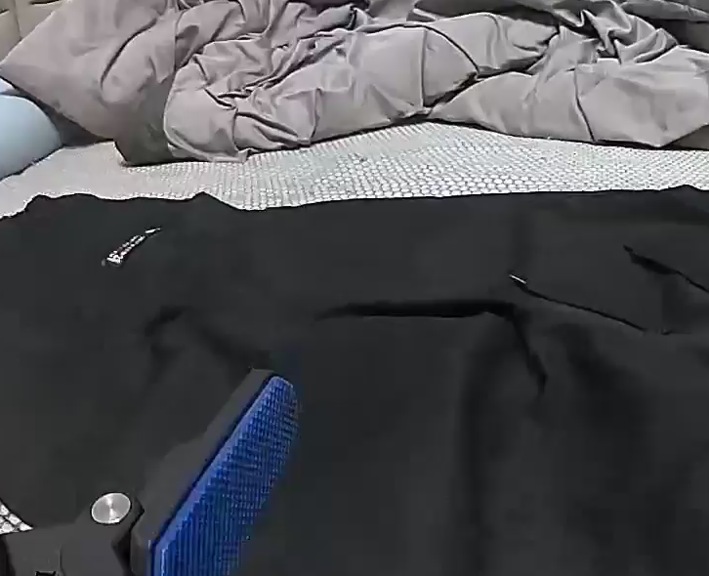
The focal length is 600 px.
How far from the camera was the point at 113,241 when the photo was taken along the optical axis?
1.802 feet

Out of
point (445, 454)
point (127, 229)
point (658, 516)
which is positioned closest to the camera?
point (658, 516)

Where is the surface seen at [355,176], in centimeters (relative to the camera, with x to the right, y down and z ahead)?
(0.0, -12.4, 66.8)

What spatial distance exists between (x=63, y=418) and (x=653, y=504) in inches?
12.36

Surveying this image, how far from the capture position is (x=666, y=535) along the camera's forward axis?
0.605ft

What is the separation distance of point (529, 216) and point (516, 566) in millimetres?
329

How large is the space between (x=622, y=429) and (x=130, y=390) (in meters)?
0.267

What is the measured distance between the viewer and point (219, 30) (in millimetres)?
959

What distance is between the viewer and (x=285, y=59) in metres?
0.911

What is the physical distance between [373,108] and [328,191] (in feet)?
0.746

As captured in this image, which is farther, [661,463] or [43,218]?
[43,218]

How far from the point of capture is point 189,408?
0.313 metres

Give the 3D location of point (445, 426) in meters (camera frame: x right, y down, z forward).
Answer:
(0.038, 0.061, 0.259)

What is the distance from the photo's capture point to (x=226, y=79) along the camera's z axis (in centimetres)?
88.3

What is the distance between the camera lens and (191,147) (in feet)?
2.669

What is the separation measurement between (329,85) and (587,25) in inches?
14.83

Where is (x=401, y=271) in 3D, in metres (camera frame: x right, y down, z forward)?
(0.034, -0.011, 0.425)

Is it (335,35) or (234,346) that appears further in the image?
(335,35)

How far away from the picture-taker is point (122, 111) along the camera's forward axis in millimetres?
913

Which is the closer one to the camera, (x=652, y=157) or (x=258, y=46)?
(x=652, y=157)

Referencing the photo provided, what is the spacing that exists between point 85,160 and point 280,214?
0.524 m

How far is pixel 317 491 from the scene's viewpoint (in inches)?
9.92

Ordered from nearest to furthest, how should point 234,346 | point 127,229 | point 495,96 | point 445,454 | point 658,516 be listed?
point 658,516 < point 445,454 < point 234,346 < point 127,229 < point 495,96
